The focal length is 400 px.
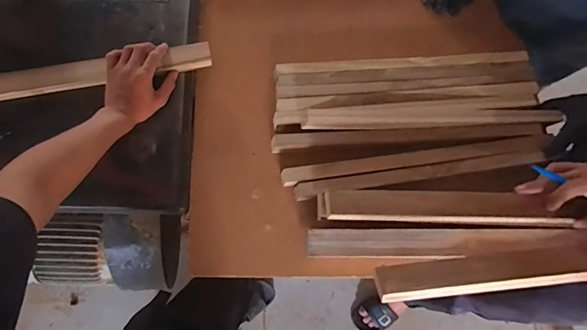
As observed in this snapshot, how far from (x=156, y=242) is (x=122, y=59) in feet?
1.244

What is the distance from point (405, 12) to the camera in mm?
841

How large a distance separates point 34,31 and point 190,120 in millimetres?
360

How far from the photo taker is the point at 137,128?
2.108 ft

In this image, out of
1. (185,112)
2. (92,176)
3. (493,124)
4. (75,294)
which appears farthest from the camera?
(75,294)

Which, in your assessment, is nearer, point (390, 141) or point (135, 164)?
point (135, 164)

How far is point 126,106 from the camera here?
613 millimetres

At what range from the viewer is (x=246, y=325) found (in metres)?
1.368

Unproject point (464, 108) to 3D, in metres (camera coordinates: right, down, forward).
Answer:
(0.298, -0.105, 0.765)

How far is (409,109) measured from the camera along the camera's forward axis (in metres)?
0.744

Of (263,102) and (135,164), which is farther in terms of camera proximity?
(263,102)

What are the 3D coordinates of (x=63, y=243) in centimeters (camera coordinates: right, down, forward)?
(-55.3, 18.9, 90.4)

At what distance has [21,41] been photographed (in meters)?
0.682

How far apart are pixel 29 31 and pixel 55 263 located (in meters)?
0.549

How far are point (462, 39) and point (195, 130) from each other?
1.849ft

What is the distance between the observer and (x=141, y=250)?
31.57 inches

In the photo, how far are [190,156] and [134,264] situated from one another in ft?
0.963

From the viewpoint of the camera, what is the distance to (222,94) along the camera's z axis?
0.738 m

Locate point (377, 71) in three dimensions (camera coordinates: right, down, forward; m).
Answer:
(0.147, -0.170, 0.743)

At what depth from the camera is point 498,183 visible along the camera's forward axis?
73.0 centimetres

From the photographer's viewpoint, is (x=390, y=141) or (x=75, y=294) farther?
(x=75, y=294)

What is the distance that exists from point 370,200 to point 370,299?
90.7 cm

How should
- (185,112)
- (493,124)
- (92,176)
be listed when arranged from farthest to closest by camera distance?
(493,124)
(185,112)
(92,176)
